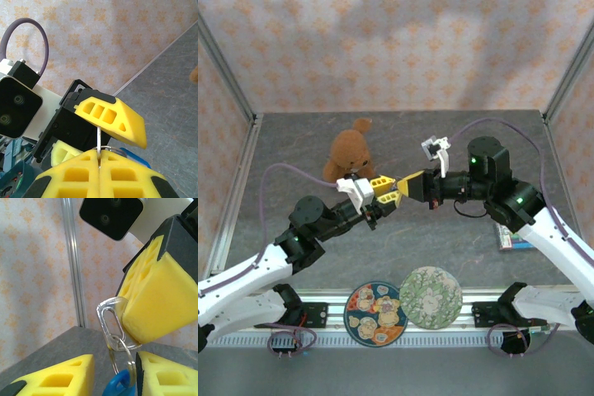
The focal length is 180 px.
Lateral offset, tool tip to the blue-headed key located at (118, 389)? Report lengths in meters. 0.001 metres to the right or so.
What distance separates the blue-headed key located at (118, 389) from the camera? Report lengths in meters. Roughly 0.081 metres.
